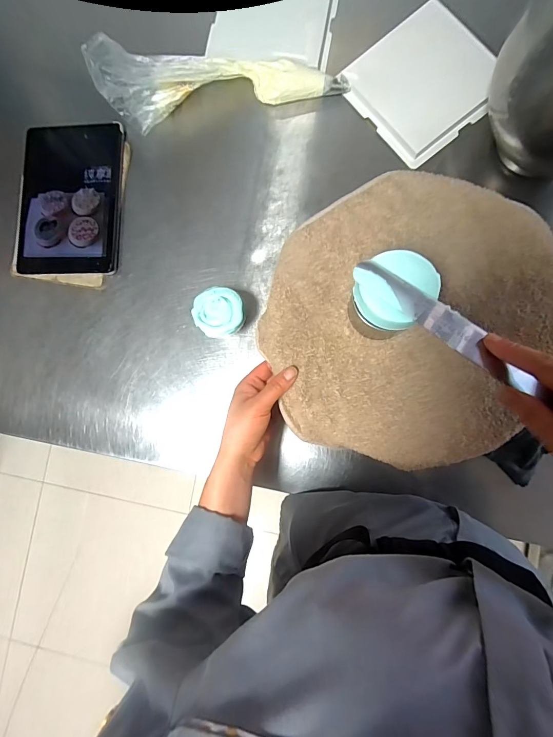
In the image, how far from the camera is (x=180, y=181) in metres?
0.527

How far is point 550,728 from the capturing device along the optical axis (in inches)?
5.61

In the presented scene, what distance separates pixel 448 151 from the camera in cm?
56.7

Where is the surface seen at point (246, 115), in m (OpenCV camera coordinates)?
(-0.046, -0.390, 0.526)

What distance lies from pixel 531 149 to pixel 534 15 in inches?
4.70

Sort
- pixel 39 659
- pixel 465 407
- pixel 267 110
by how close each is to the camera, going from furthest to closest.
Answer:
pixel 39 659, pixel 267 110, pixel 465 407

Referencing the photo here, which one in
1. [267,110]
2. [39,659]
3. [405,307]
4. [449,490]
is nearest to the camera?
[405,307]

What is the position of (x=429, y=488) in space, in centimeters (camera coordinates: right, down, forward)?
(30.7, 24.1, 68.3)

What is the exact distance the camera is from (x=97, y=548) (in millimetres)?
1350

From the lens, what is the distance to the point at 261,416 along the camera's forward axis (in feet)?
1.132

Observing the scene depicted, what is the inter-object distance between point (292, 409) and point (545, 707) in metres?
0.258

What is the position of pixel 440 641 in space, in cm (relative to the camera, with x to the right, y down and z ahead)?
(8.1, 13.5, 16.9)

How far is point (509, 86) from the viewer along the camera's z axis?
38.3cm

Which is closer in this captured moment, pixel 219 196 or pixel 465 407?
pixel 465 407

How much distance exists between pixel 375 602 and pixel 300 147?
552 millimetres

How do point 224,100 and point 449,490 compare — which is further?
point 449,490

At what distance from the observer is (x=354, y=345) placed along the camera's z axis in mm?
354

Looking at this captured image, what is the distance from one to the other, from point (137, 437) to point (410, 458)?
373 millimetres

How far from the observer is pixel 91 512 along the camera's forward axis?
1.335 metres

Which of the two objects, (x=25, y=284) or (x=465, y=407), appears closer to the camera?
(x=465, y=407)

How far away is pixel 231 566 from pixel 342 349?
0.240 metres

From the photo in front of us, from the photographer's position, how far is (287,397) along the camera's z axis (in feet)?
1.181

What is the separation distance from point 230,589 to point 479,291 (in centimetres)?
38.6
